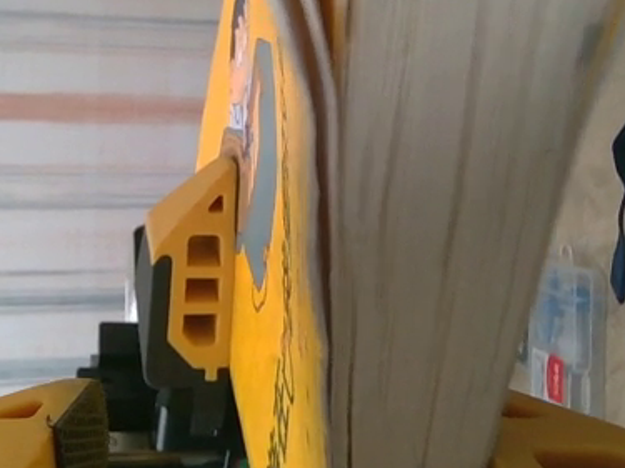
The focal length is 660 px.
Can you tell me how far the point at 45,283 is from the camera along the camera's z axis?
701 millimetres

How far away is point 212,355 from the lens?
0.626 feet

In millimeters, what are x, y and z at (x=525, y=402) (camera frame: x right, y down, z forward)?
(26, 21, 86)

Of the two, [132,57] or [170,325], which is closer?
[170,325]

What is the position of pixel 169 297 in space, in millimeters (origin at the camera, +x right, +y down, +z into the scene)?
(-42, 18, 190)

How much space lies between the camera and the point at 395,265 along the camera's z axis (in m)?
0.059

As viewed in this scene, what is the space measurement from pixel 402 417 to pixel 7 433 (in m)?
0.044

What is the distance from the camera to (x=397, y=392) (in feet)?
0.211

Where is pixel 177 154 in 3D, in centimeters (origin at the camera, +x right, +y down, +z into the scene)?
(-15.9, -9.4, 75.9)

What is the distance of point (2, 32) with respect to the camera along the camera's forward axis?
71.8 centimetres

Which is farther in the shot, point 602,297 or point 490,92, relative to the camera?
point 602,297

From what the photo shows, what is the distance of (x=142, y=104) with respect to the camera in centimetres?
75.5

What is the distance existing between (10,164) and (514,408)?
0.725 m

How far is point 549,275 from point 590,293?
0.031m

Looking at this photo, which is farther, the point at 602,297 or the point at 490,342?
the point at 602,297

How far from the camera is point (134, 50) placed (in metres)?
0.759

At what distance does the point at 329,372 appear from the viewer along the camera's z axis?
6.3 centimetres

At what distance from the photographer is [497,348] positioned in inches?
2.53

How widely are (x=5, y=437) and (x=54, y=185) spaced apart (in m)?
0.697

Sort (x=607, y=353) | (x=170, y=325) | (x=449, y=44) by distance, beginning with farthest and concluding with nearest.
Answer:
(x=607, y=353), (x=170, y=325), (x=449, y=44)

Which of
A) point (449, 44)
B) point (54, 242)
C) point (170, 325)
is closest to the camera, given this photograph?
point (449, 44)

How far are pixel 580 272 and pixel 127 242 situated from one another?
1.670ft

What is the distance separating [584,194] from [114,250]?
0.520 m
